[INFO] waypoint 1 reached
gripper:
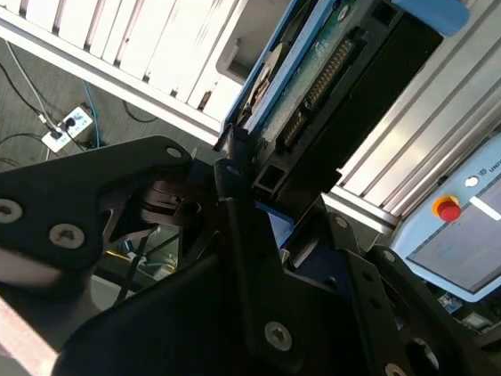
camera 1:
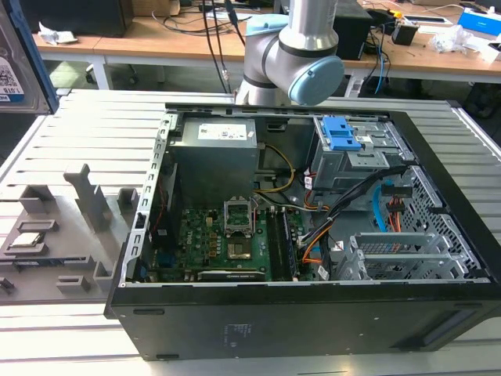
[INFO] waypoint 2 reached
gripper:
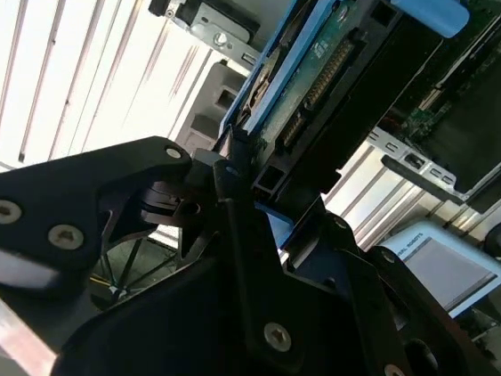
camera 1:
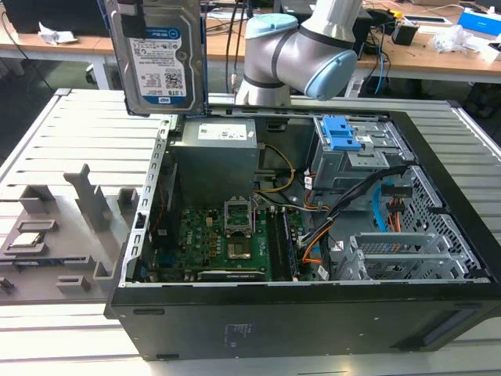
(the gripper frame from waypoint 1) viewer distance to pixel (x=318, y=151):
11.5 cm.
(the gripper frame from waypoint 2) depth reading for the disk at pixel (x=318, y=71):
11.3 cm.
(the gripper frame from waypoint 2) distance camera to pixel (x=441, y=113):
46.1 cm.
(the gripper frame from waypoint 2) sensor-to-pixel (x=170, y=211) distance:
10.9 cm.
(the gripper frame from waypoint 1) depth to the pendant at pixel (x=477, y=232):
54.7 cm.
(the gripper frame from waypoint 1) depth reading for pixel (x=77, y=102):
133.1 cm.
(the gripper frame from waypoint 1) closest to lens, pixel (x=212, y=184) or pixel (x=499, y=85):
Pixel (x=212, y=184).
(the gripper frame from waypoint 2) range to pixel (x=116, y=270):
169.2 cm.
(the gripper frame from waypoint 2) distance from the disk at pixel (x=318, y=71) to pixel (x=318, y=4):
3.9 cm.
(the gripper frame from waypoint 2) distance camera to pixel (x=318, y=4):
13.3 cm.
